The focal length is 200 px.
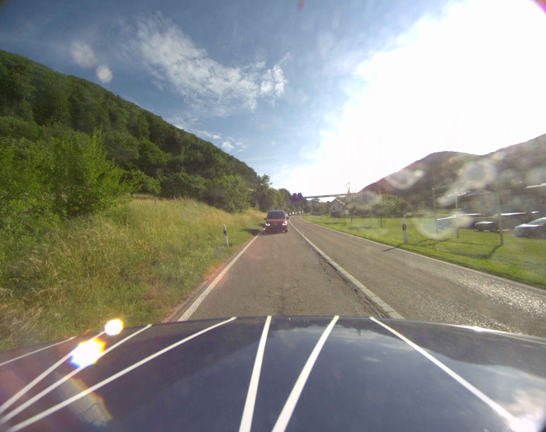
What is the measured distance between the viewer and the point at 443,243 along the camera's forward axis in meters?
10.7

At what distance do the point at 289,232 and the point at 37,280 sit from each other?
46.6 ft

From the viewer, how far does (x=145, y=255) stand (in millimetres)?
5395

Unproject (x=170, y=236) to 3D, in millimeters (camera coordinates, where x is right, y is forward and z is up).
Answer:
(-4540, 8699, -911)

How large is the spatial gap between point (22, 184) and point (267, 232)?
480 inches

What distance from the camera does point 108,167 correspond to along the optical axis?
8.34 meters

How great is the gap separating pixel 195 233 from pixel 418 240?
12710 mm

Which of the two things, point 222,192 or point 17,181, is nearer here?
point 17,181

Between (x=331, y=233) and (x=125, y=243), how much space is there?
12.6 metres

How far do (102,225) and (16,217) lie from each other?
1.84 m

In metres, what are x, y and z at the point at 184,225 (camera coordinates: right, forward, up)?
(-5.35, 11.89, -0.56)

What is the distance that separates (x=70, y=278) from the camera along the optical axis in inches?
155

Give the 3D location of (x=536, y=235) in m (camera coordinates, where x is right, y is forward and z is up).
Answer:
(20.68, 16.07, -1.53)

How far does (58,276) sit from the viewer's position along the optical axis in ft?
11.4

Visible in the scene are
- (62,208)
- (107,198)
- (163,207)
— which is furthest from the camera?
(163,207)

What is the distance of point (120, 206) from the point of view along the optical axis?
30.4 ft

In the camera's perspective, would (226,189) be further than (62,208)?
Yes

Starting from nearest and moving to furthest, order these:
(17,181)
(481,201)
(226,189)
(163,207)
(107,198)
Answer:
(17,181) → (107,198) → (163,207) → (226,189) → (481,201)

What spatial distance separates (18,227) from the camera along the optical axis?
18.1 feet

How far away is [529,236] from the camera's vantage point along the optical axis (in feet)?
53.3

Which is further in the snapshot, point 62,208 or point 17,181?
point 62,208

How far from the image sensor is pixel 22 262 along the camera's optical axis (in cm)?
461

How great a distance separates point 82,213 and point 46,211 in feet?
3.39
